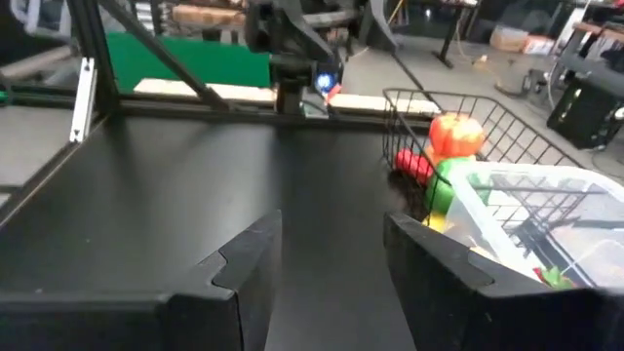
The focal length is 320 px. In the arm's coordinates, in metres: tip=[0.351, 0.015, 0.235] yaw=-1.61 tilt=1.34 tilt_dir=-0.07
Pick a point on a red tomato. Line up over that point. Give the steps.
Red tomato: at (455, 131)
Going straight down, the gripper lands: below the picture
Error right in the picture ≈ 0.226 m
Error up in the picture ≈ 0.362 m
Picture right, in the arm's axes = (cos(yaw), sin(yaw)) = (cos(-1.61), sin(-1.61)) = (-0.039, -0.999)
Picture up, in the arm's axes = (-sin(yaw), cos(yaw)) = (0.999, -0.039)
Move = error right × picture right + error up × picture up = 0.226 × (-0.039, -0.999) + 0.362 × (0.999, -0.039) = (0.353, -0.240) m
New position = tip + move = (0.351, 0.015) + (0.353, -0.240) = (0.704, -0.225) m
Length of the move = √(0.353² + (-0.240)²) = 0.427 m
Lined up to begin with (within 0.02 m)? 0.427 ≥ 0.02, so no
